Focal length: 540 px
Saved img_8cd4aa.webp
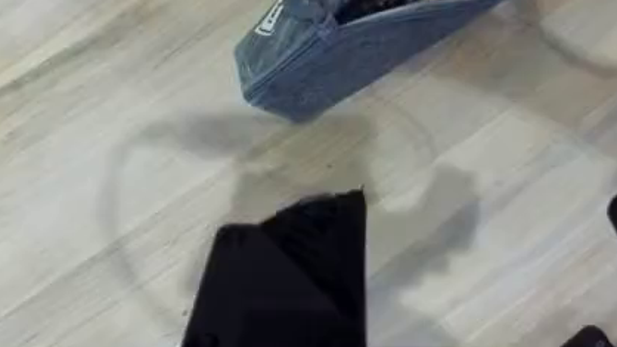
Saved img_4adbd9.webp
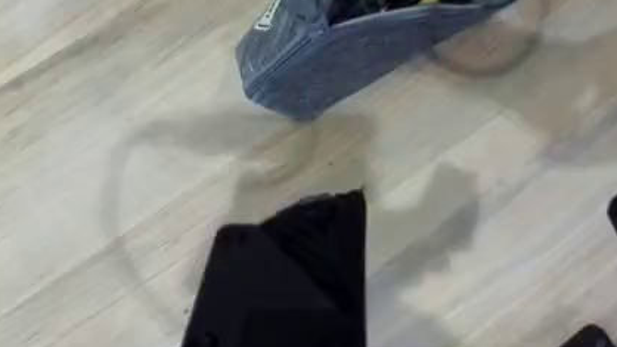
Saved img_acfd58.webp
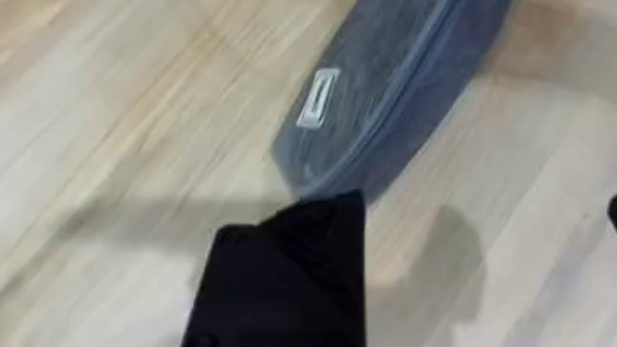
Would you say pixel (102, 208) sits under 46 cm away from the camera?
Yes.

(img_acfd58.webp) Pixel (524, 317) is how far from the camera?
About 36.6 cm.

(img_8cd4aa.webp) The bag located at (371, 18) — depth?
About 33.6 cm.

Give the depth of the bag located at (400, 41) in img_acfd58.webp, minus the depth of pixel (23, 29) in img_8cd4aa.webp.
-12.3 cm.

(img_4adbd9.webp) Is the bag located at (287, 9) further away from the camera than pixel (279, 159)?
No.

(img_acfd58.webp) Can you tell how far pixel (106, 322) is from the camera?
About 33.5 cm.

